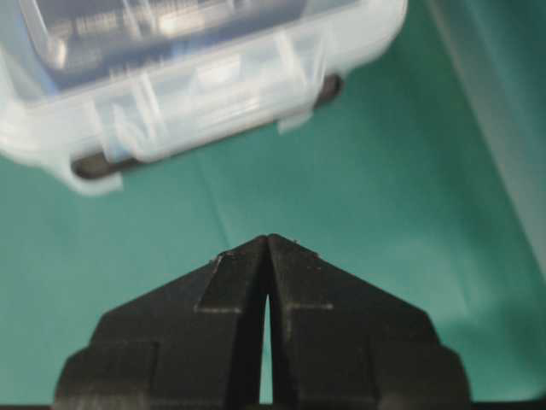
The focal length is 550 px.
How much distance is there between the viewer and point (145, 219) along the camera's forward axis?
1.243 feet

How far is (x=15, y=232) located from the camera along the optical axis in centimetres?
36.6

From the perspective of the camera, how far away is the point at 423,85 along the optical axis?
0.414m

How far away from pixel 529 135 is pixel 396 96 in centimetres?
10.1

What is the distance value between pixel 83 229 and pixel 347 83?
213 mm

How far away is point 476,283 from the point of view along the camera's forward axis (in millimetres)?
410

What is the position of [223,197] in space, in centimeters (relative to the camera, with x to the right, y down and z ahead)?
(-3.2, -1.1, 38.7)

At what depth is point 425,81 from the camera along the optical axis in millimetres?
414

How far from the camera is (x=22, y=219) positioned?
14.46 inches

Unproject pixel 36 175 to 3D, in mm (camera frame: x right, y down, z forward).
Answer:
(-156, -25, 370)

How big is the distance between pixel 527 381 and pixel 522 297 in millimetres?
62

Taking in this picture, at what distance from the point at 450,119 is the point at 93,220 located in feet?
0.879

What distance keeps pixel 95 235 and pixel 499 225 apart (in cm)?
29.3

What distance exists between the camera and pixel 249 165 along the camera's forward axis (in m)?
0.391

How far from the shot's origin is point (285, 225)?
0.392 metres

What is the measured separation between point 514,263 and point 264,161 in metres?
0.203

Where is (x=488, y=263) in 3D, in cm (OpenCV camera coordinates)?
(16.3, 3.8, 41.2)

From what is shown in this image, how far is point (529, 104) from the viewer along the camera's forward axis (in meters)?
0.404
